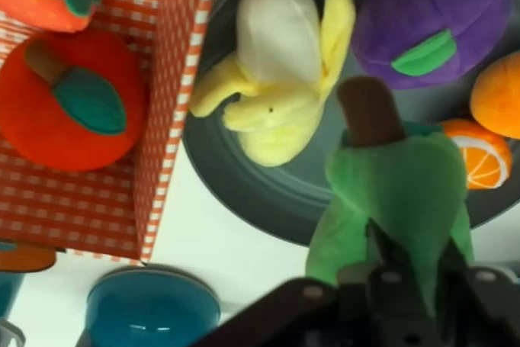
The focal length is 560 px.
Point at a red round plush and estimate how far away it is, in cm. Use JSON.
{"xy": [49, 137], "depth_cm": 28.5}
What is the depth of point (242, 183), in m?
0.40
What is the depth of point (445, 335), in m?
0.13
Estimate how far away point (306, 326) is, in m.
0.11
